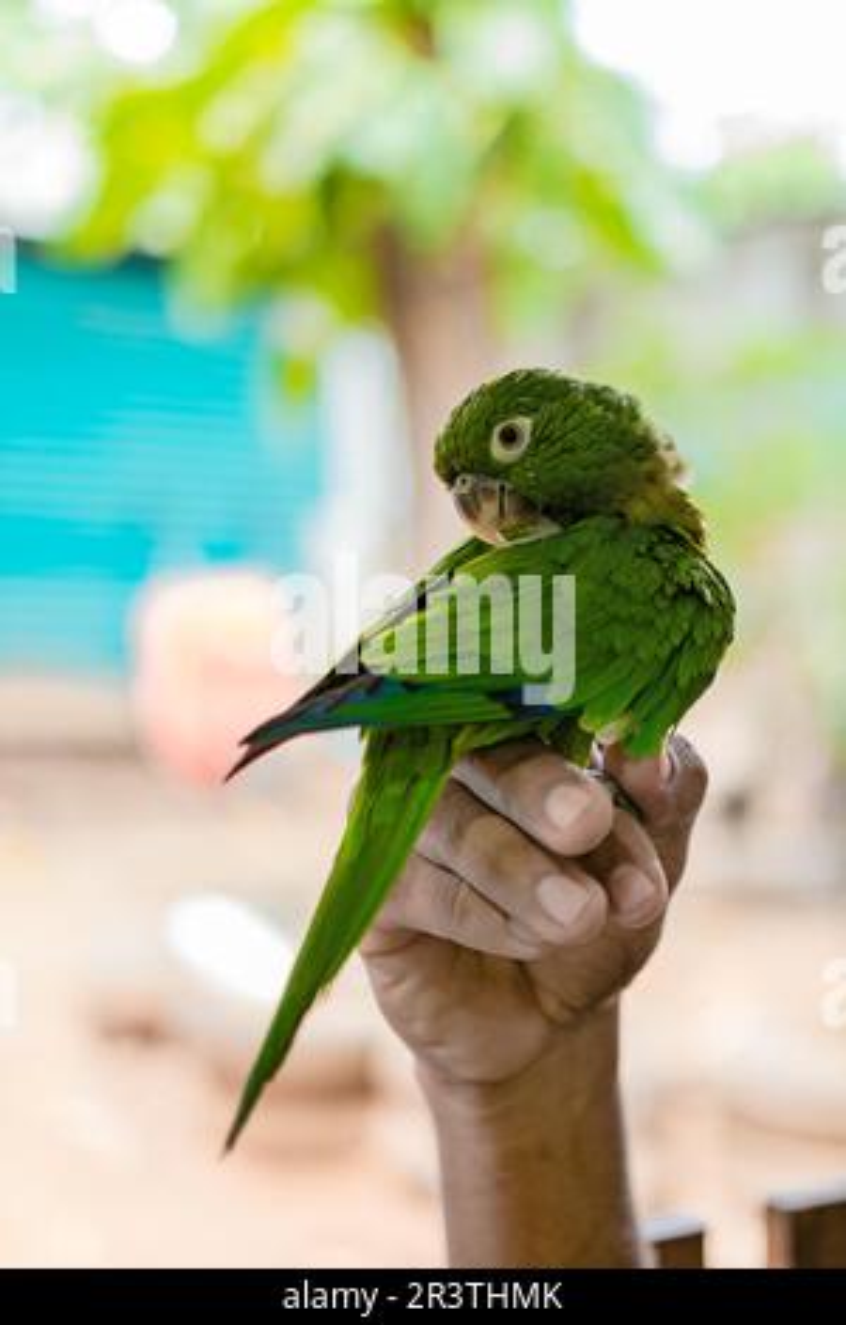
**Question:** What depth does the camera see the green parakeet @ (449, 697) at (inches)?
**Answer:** about 19.3 inches

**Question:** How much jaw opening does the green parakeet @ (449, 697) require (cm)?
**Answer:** about 6.9 centimeters

